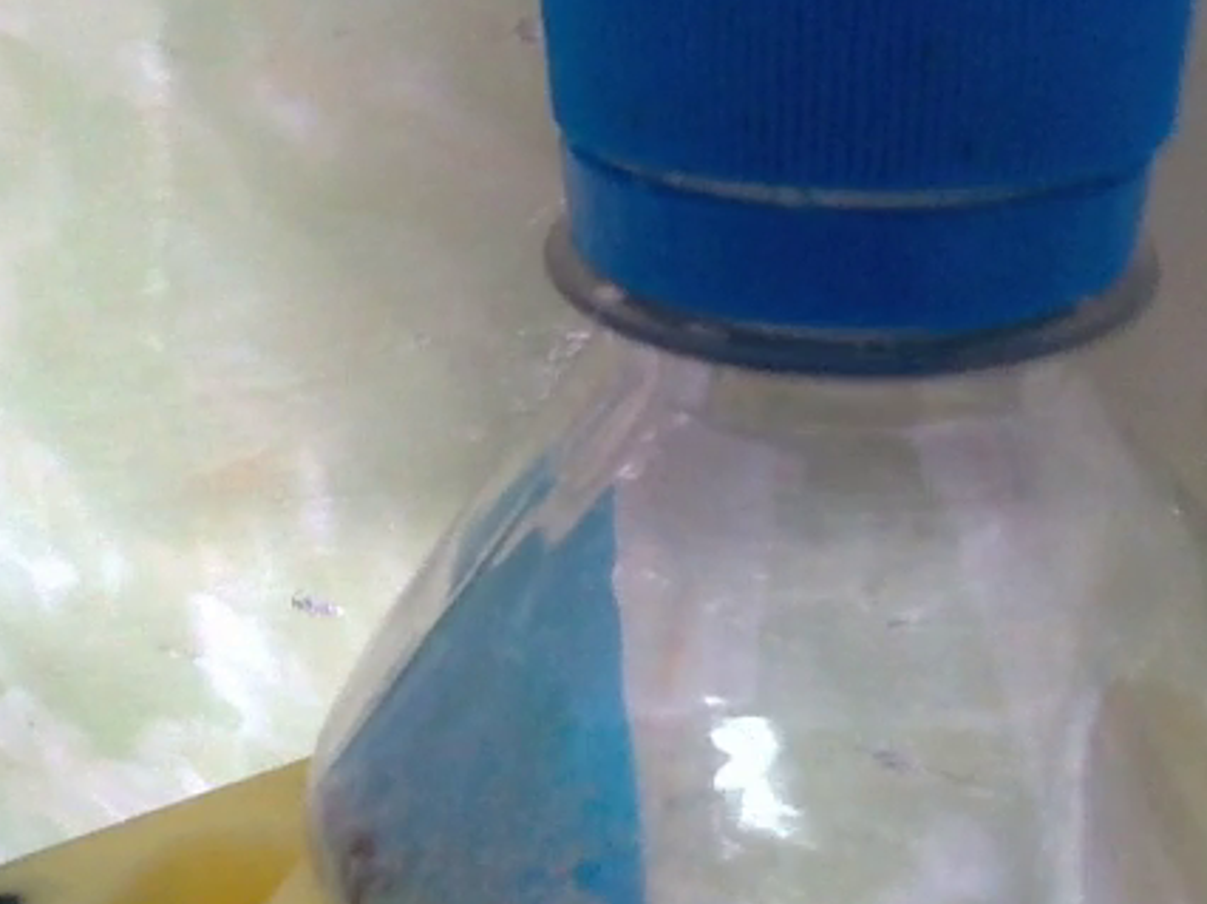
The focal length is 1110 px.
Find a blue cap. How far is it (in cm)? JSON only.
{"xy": [862, 46], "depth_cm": 7.0}
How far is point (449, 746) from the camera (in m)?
0.067
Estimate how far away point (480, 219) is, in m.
0.098
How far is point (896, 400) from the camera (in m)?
0.085
